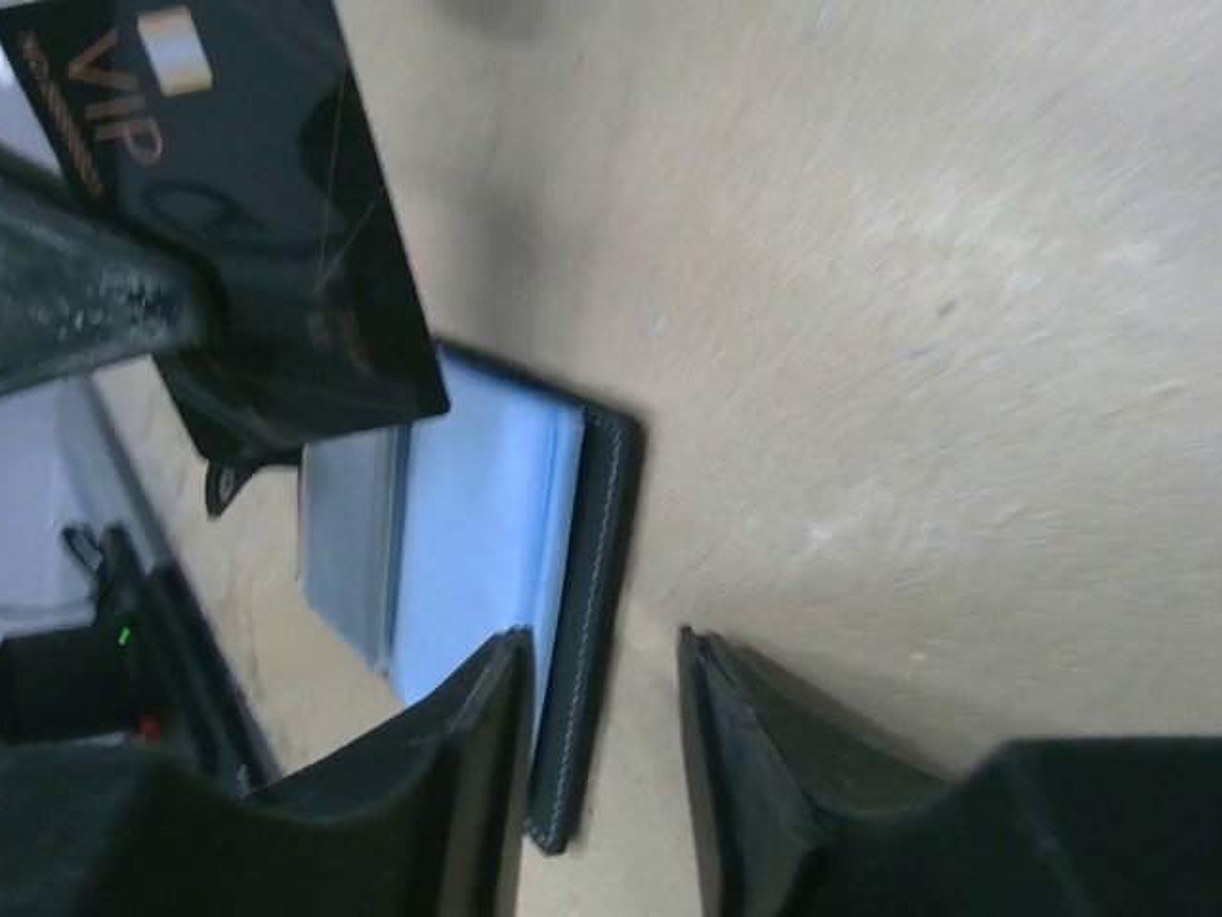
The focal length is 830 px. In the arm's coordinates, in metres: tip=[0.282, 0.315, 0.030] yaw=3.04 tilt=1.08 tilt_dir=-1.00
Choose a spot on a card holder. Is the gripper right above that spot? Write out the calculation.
Card holder: at (493, 524)
Going straight down, the gripper lands at: (673, 603)
Gap right in the image: about -0.048 m
Gap up in the image: about 0.012 m
Image right, in the arm's axes = (cos(yaw), sin(yaw)) = (cos(3.04), sin(3.04)) = (-0.995, 0.101)
Image up, in the arm's axes = (-sin(yaw), cos(yaw)) = (-0.101, -0.995)
Move = gap right * image right + gap up * image up = -0.048 * (-0.995, 0.101) + 0.012 * (-0.101, -0.995) = (0.047, -0.017) m
New position = tip + move = (0.282, 0.315) + (0.047, -0.017) = (0.329, 0.298) m
Distance to move = sqrt(0.047^2 + (-0.017)^2) = 0.050 m
Lined up (within 0.02 m)? 0.050 >= 0.02, so no
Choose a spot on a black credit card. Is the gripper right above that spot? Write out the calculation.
Black credit card: at (195, 100)
Going straight down, the gripper lands at: (673, 603)
Gap right in the image: about -0.043 m
Gap up in the image: about 0.089 m
Image right, in the arm's axes = (cos(yaw), sin(yaw)) = (cos(3.04), sin(3.04)) = (-0.995, 0.101)
Image up, in the arm's axes = (-sin(yaw), cos(yaw)) = (-0.101, -0.995)
Move = gap right * image right + gap up * image up = -0.043 * (-0.995, 0.101) + 0.089 * (-0.101, -0.995) = (0.034, -0.093) m
New position = tip + move = (0.282, 0.315) + (0.034, -0.093) = (0.316, 0.222) m
Distance to move = sqrt(0.034^2 + (-0.093)^2) = 0.099 m
Lined up (within 0.02 m)? 0.099 >= 0.02, so no
